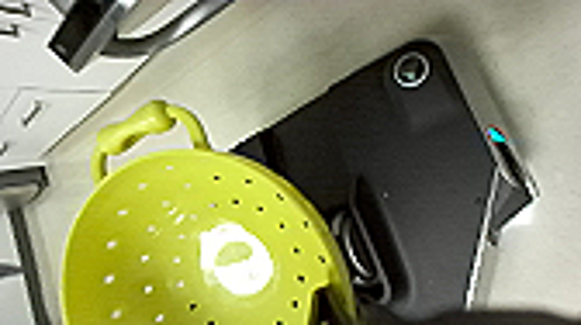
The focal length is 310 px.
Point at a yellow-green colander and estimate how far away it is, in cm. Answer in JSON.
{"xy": [195, 254], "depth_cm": 17.9}
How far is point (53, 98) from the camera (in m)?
1.410
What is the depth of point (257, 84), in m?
1.063
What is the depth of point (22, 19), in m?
0.886
